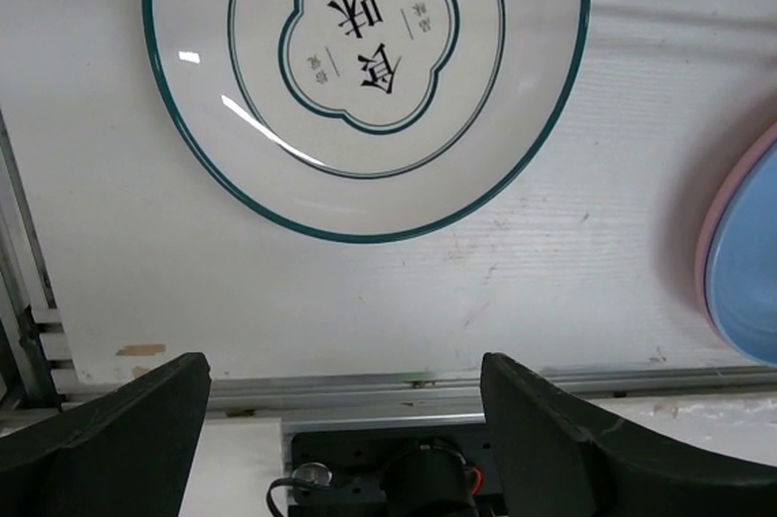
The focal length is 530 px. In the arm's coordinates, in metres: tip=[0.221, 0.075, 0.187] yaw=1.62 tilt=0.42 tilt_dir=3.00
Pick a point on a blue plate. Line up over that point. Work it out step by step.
Blue plate: pixel (749, 271)
Spot straight below the gripper: (326, 210)
Offset right in the image ≈ 0.278 m
Offset up in the image ≈ -0.059 m
Image right, in the arm's axes = (cos(yaw), sin(yaw)) = (cos(1.62), sin(1.62)) = (-0.049, 0.999)
Image up, in the arm's axes = (-sin(yaw), cos(yaw)) = (-0.999, -0.049)
Move = offset right × image right + offset up × image up = 0.278 × (-0.049, 0.999) + (-0.059) × (-0.999, -0.049) = (0.045, 0.281) m
New position = tip + move = (0.221, 0.075) + (0.045, 0.281) = (0.266, 0.356) m
Distance to move = √(0.045² + 0.281²) = 0.285 m
Lined up before moving (within 0.02 m)? 0.285 ≥ 0.02, so no
